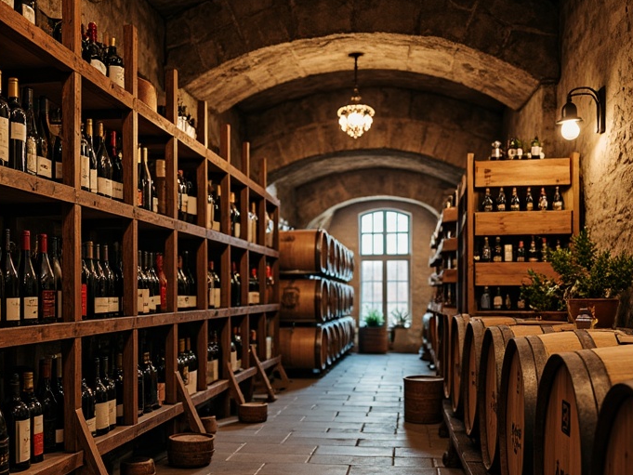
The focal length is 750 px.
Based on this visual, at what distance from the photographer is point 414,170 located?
1485 centimetres

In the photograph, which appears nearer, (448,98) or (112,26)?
(112,26)

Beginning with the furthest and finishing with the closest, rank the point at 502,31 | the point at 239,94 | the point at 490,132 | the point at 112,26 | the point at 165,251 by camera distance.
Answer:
the point at 490,132 > the point at 239,94 > the point at 502,31 > the point at 112,26 > the point at 165,251

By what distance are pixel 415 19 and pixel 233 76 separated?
194cm

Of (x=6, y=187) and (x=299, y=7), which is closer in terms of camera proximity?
(x=6, y=187)

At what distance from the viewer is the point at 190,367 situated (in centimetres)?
543

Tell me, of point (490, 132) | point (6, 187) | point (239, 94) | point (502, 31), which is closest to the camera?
point (6, 187)

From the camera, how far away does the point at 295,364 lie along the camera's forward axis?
8.95 m

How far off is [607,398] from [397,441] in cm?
378

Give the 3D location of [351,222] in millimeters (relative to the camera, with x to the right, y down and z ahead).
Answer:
(780, -335, 17523)

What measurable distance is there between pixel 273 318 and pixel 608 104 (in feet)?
13.8

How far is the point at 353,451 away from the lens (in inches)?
187

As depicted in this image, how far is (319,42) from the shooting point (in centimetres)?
772

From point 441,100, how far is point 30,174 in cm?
827

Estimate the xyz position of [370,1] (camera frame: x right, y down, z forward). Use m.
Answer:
(0.50, -2.27, 7.41)

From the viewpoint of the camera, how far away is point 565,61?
7.11 metres

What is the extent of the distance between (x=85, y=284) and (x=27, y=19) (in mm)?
1376

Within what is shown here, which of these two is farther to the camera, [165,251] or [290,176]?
[290,176]

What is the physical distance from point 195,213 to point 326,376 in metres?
4.49

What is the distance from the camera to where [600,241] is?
5.68m

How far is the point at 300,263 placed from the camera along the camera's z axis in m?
8.98

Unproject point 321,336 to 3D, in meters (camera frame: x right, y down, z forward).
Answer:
(0.04, 1.21, 9.09)

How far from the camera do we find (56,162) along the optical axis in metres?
3.54
